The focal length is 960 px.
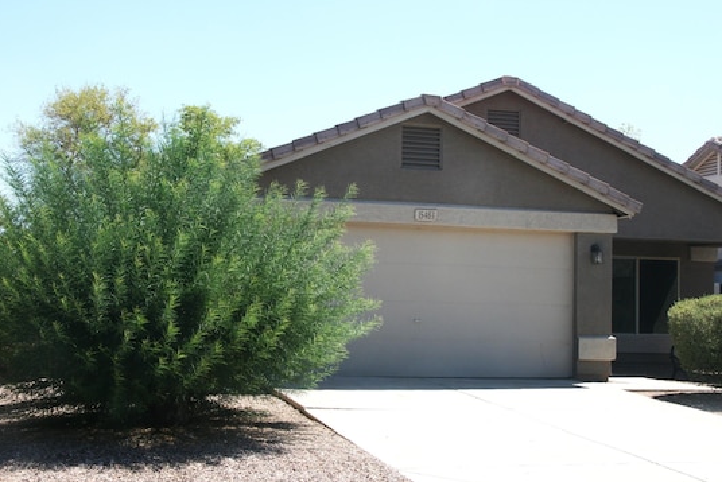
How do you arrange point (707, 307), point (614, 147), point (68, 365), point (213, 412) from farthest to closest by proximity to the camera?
point (614, 147) → point (707, 307) → point (213, 412) → point (68, 365)

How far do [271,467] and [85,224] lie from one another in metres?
2.97

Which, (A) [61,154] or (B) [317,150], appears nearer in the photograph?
(A) [61,154]

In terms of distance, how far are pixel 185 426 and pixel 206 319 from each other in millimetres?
1604

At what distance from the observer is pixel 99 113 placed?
95.2 feet

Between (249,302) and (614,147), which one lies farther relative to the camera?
(614,147)

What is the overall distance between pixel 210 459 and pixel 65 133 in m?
22.5

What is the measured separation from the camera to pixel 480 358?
15.8 metres

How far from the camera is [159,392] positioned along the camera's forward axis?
9190 mm

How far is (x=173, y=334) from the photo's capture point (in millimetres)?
8664

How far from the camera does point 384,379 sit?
50.1ft

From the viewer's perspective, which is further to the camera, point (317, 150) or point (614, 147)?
point (614, 147)

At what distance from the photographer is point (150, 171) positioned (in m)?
9.67

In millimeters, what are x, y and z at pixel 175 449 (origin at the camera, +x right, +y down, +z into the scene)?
(-1707, 1919, 8833)

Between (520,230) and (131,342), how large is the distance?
28.4 ft

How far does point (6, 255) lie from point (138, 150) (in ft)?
6.20

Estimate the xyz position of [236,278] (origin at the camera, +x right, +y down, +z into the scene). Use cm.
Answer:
(-121, 36, 930)

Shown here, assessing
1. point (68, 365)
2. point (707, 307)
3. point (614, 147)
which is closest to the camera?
point (68, 365)

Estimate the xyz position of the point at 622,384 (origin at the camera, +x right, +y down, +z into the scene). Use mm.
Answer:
(4436, 2429, 16088)

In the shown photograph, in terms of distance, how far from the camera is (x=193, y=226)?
929cm

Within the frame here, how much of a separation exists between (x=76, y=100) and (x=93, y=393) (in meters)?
22.1

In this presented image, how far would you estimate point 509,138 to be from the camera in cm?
1569

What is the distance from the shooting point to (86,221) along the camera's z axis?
917cm
